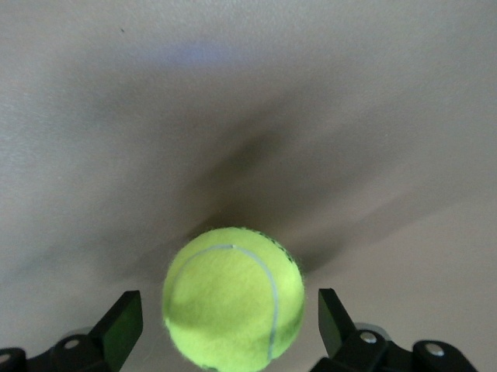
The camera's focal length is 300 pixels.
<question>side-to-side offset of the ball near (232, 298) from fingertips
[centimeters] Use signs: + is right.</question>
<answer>0.3</answer>
